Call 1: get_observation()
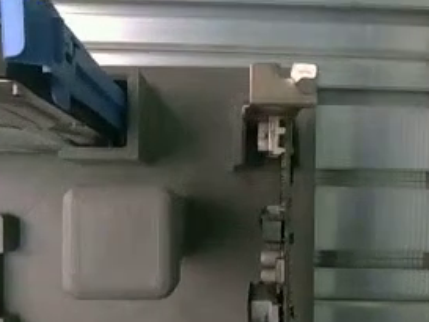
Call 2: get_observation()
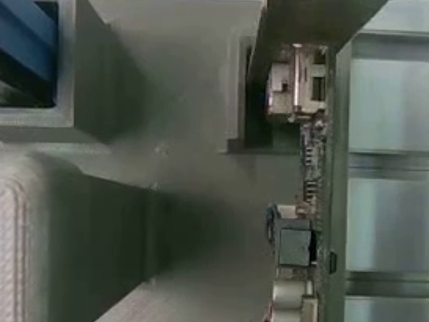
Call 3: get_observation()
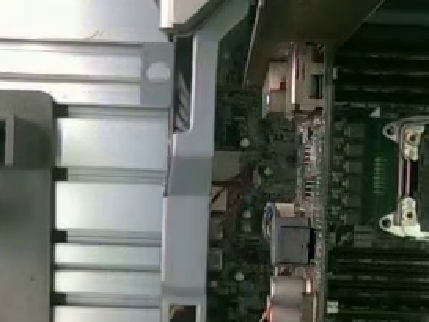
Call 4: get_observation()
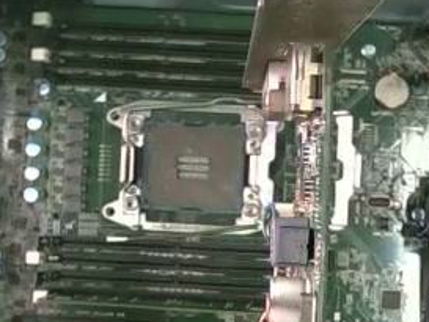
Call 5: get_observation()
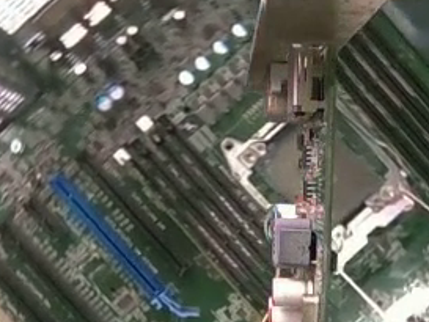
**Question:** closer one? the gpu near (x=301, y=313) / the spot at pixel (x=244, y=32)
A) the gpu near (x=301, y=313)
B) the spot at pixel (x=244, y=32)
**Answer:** A

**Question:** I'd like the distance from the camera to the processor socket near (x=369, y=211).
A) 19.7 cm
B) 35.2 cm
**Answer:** B

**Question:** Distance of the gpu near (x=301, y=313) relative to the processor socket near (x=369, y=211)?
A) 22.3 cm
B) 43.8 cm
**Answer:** A

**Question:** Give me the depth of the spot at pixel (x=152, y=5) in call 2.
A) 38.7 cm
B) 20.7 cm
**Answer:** B

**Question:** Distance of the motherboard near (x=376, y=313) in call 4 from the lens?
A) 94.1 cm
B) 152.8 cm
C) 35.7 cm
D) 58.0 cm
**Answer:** C

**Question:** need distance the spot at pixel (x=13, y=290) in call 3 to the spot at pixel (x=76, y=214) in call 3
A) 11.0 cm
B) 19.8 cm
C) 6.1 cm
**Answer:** C

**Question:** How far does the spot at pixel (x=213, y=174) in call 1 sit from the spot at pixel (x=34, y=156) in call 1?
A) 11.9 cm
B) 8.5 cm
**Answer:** B

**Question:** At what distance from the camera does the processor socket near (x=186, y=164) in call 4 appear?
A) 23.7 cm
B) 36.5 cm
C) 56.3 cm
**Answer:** B

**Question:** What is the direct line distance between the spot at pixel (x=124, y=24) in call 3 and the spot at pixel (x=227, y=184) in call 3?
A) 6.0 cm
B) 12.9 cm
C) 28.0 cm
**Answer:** B

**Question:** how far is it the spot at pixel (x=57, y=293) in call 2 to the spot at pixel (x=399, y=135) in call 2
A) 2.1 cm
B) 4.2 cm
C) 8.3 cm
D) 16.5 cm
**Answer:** D

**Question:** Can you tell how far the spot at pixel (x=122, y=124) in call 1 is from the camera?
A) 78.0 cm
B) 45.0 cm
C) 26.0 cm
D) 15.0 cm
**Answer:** C

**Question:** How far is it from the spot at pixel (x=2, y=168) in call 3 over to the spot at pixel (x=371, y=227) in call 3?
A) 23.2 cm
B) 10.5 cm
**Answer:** A

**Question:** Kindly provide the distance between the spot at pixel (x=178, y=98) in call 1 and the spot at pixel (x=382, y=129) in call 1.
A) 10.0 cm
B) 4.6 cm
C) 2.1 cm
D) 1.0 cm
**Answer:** A

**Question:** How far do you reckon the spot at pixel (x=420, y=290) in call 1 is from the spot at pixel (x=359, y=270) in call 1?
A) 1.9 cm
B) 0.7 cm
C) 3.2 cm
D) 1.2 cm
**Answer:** C

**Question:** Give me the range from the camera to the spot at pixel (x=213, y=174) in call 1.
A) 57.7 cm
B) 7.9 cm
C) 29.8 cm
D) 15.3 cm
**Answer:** C

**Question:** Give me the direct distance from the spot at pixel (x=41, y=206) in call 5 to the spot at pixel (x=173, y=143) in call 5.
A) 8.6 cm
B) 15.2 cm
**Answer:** A

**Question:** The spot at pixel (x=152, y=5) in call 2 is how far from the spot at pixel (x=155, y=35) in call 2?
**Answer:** 1.0 cm

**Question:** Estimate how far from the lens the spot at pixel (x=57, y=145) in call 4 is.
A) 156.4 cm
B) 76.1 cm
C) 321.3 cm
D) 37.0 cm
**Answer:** D

